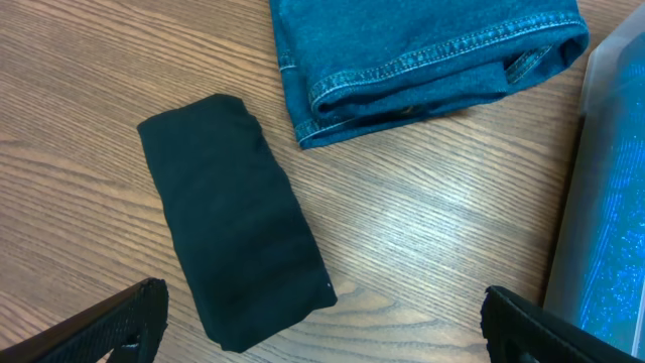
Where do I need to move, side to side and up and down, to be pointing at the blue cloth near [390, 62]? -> right 0.045 meters / up 0.048 meters
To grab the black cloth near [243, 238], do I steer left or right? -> left
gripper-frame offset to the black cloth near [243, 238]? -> left 0.058 meters / down 0.070 meters / forward 0.127 meters
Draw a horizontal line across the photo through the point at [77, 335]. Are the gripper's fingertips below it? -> no
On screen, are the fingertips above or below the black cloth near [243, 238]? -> below
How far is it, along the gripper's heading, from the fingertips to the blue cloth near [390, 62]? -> 0.161 meters
